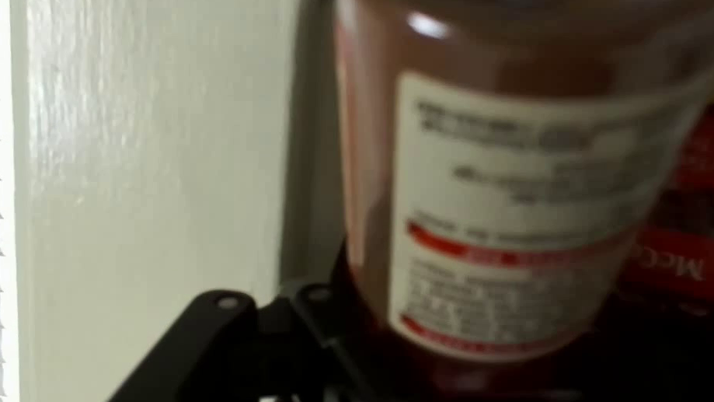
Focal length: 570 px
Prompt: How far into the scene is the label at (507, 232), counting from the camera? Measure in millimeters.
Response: 87mm

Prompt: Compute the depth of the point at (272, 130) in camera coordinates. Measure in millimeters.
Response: 162mm

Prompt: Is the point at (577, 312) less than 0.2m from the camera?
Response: yes

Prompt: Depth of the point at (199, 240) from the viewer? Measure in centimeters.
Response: 17.1cm

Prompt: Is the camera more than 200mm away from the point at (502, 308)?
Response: no

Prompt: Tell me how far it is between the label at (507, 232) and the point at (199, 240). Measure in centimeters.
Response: 11.0cm

